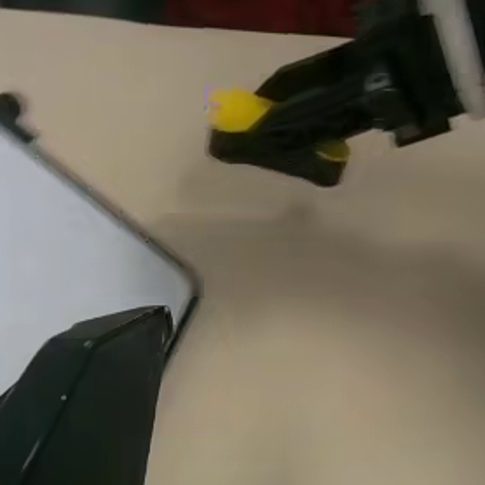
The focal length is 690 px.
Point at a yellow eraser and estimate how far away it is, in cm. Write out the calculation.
Position in the image: (236, 107)
Endpoints: (211, 110), (267, 110)
Apparent size = 267 - 211 = 56 px
Actual size ~ 2.5 cm
Distance from the camera = focal length * actual size / apparent size = 690 * 2.5 / 56 = 30.8 cm
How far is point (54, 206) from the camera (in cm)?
27.5
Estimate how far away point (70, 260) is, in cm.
26.6
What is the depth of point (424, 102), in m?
0.291
